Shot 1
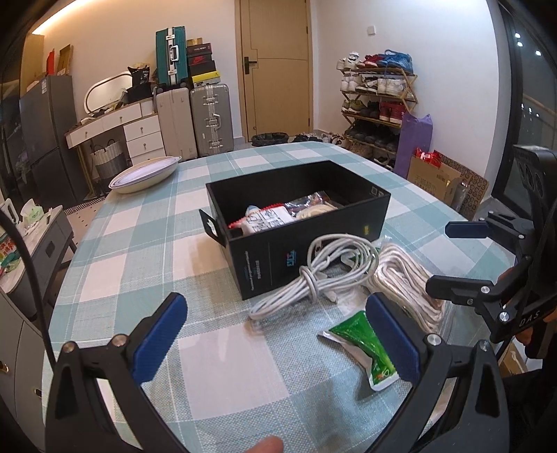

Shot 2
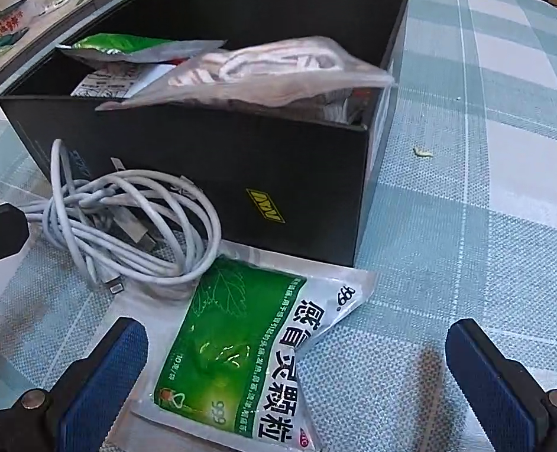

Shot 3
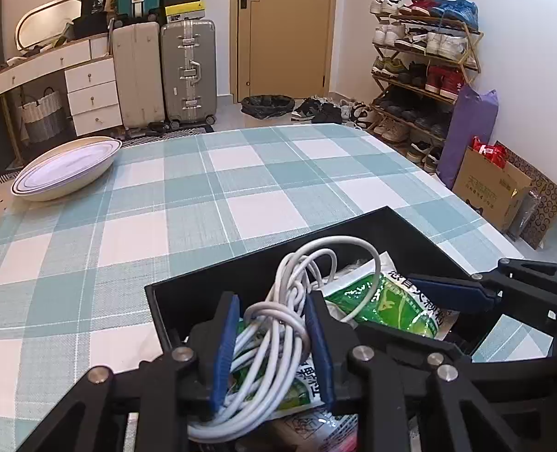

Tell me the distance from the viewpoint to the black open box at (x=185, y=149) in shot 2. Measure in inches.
4.3in

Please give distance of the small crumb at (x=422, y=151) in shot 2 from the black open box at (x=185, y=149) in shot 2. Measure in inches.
5.0in

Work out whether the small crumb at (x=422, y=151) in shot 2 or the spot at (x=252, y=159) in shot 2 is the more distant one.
the small crumb at (x=422, y=151) in shot 2

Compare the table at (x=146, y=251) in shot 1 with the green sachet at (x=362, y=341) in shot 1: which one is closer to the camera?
the green sachet

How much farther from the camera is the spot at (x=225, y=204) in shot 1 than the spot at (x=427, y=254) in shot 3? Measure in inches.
3.4in

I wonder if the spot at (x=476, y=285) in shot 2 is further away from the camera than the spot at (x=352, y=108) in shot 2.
yep

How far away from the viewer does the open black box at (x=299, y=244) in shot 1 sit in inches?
7.3in

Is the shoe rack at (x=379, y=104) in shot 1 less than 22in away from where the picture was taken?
nope

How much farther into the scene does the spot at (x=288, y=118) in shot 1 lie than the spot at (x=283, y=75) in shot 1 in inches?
14.8in

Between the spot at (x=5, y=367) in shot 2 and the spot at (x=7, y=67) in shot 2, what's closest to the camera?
the spot at (x=5, y=367) in shot 2

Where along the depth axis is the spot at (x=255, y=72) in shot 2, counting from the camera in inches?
3.8in

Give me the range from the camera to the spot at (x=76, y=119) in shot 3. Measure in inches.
55.9in

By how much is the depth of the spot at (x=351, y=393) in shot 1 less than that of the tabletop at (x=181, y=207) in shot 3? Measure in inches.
7.8in

